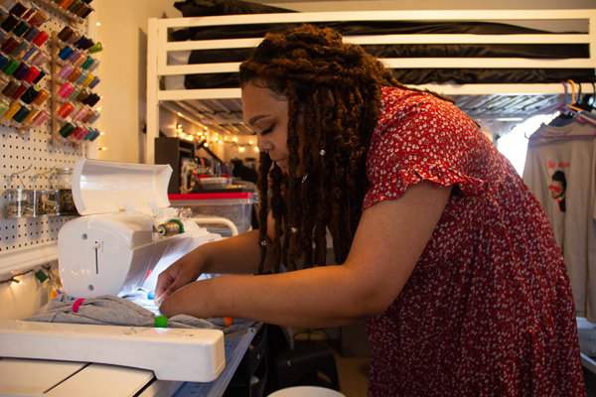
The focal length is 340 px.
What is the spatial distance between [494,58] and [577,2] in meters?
1.63

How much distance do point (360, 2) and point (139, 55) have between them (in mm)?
1884

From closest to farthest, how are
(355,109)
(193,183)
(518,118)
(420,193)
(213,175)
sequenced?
(420,193), (355,109), (193,183), (213,175), (518,118)

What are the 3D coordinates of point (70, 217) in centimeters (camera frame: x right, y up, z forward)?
(-76, -6, 113)

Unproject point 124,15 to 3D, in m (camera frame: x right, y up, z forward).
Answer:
(-0.86, 0.91, 1.69)

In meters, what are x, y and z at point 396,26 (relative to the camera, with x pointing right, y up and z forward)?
(0.57, 1.00, 1.98)

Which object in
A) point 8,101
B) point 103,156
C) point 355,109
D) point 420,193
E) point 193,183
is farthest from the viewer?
point 193,183

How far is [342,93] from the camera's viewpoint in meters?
0.65

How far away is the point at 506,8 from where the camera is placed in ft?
9.05

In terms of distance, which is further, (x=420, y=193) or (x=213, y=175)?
(x=213, y=175)

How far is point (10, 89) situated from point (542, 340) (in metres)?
1.36

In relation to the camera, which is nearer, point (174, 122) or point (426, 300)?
point (426, 300)

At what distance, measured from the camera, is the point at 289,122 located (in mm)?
676

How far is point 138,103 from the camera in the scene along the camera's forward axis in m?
1.93

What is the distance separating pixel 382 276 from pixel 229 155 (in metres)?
3.06

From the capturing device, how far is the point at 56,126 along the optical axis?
105 cm

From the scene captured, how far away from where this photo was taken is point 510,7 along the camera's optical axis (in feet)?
9.09

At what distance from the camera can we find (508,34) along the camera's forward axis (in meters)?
1.95

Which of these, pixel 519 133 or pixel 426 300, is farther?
pixel 519 133

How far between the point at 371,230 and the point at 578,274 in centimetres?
218

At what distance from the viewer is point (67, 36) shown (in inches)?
41.4

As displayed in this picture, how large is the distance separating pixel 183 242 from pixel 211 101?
152cm

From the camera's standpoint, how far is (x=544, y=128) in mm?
2105
